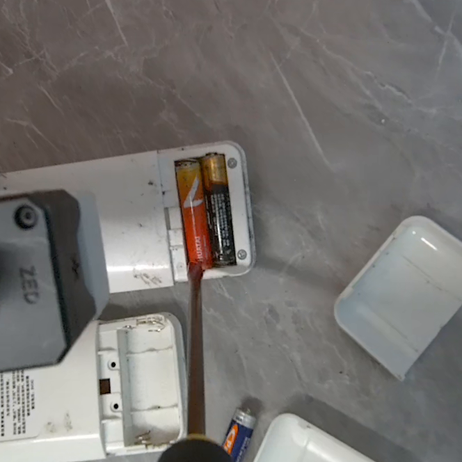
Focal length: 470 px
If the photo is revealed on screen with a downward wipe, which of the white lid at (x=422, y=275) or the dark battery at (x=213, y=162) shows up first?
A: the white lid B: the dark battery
B
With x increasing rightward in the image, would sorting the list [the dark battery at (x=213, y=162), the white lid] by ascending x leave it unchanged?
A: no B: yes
B
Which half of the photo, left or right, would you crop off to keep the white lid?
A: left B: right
A
